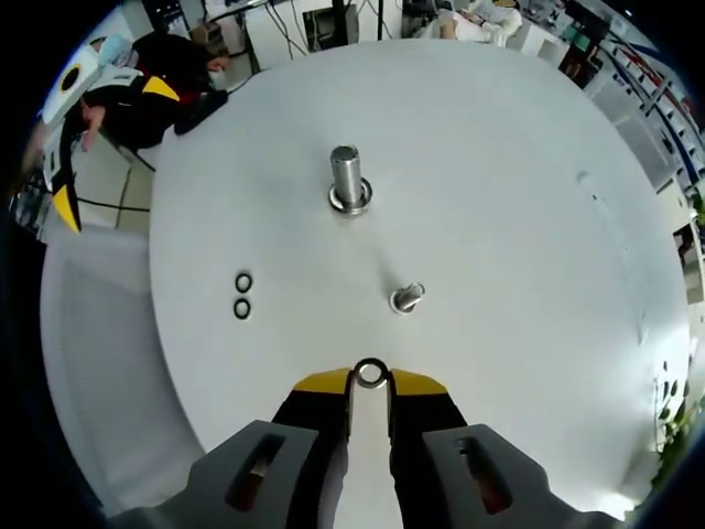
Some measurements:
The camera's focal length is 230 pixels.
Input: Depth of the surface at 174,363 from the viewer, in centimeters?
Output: Looks like 17.3cm.
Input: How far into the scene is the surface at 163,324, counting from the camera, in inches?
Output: 7.2in, roughly.
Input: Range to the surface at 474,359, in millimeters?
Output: Close to 166mm.
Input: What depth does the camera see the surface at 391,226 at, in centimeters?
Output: The camera is 19.8cm from the surface at 391,226.
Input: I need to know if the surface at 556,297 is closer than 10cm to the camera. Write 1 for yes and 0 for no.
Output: 0
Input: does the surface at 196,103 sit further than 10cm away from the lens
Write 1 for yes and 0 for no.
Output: 1
